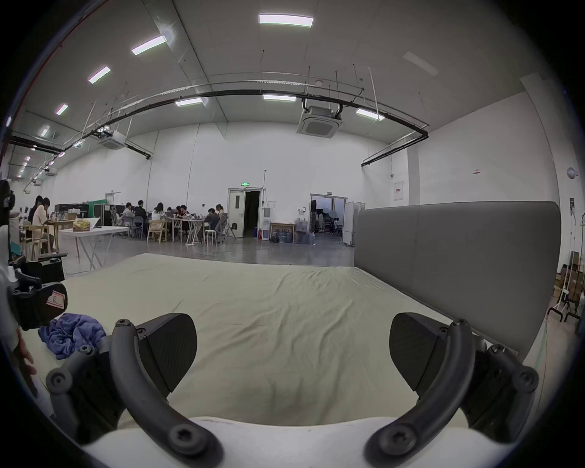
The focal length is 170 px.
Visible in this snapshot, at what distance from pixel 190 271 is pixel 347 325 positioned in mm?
981

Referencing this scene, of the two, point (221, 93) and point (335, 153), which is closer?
point (221, 93)

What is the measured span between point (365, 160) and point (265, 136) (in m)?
5.252

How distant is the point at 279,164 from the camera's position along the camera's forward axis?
7.735 m

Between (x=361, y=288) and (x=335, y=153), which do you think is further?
(x=335, y=153)

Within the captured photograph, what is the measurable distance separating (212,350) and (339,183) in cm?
873.1

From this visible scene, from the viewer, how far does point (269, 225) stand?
7.839 metres

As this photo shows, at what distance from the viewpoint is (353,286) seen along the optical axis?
0.987 meters

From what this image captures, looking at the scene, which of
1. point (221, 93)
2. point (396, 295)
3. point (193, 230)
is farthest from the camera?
point (193, 230)

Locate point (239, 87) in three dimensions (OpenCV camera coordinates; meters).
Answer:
(-1.829, -5.058, 4.418)

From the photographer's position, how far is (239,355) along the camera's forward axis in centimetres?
39.1

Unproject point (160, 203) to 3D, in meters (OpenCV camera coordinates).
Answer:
(-4.329, -1.000, 4.579)

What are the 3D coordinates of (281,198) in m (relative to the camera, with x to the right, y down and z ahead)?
(-0.494, -1.652, 7.923)

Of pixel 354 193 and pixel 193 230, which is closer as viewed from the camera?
pixel 193 230

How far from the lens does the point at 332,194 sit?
823.4 cm

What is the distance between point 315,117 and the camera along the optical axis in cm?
374.5

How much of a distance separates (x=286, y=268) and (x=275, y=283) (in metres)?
0.350

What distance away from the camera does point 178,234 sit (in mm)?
5452

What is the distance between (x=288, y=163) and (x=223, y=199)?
135.71 inches

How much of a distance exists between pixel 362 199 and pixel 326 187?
201.6 centimetres

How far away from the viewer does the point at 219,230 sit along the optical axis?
5.796 m

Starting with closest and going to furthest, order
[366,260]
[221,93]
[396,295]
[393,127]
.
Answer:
[396,295]
[366,260]
[221,93]
[393,127]

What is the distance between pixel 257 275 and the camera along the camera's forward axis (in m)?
1.100
